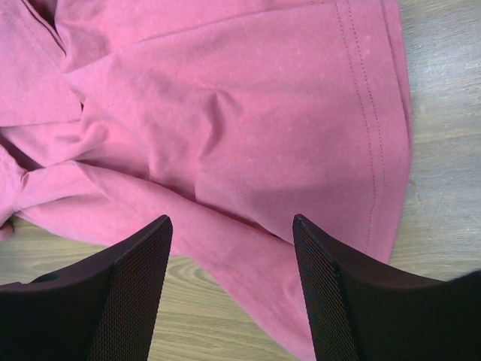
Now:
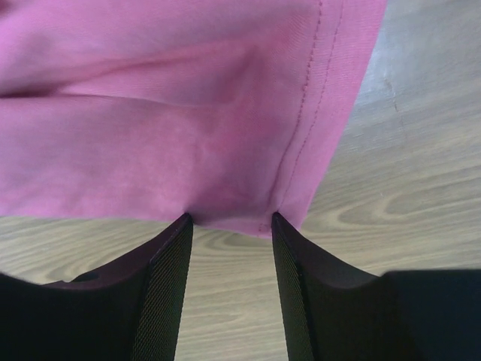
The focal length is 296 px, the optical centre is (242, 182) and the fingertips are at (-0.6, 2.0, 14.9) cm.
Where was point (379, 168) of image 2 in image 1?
[410, 242]
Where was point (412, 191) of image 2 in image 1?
[440, 271]
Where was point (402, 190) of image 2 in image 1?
[431, 267]
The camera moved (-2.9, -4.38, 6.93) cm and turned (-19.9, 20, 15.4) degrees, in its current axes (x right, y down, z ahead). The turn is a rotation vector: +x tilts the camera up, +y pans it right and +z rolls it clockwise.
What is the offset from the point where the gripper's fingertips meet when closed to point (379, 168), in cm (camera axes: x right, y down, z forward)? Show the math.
Same point in image 1: (410, 242)
Lens distortion: small
With the camera's turn undone = (410, 242) rotated by (19.9, -20, -15.4) degrees = (289, 108)
Shift in x = 289 - 379 = -90 px
Pixels from centre = 289 - 242 = 47 px
Depth = (focal length · move right - pixels from centre · move ahead) / shift = (296 · (-2.9) - 47 · 6.93) / (-90) = (-858.4 - 325.71) / (-90) = -1184.11 / (-90) = 13.2 cm
Right of the camera = (x - centre x) · depth / focal length = (379 - 242) · 13.2 / 296 = 6.1 cm
Down from the camera = (y - centre y) · depth / focal length = (168 - 182) · 13.2 / 296 = -0.6 cm
From the fingertips = (right, down, depth) - fingertips = (6.1, -0.6, 13.2) - (-0.6, 2.0, 14.9) = (6.7, -2.6, -1.7) cm
If I closed now, would that point be between the fingertips? no
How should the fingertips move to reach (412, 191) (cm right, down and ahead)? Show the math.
Same point in image 1: (440, 271)
Lens distortion: small
With the camera's turn undone = (440, 271) rotated by (19.9, -20, -15.4) degrees = (314, 127)
Shift in x = 314 - 412 = -98 px
Pixels from centre = 314 - 242 = 72 px
Depth = (focal length · move right - pixels from centre · move ahead) / shift = (296 · (-2.9) - 72 · 6.93) / (-98) = (-858.4 - 498.96) / (-98) = -1357.36 / (-98) = 13.9 cm
Right of the camera = (x - centre x) · depth / focal length = (412 - 242) · 13.9 / 296 = 8.0 cm
Down from the camera = (y - centre y) · depth / focal length = (191 - 182) · 13.9 / 296 = 0.4 cm
From the fingertips = (right, down, depth) - fingertips = (8.0, 0.4, 13.9) - (-0.6, 2.0, 14.9) = (8.6, -1.6, -1.0) cm
If I closed now, would that point be between the fingertips? no
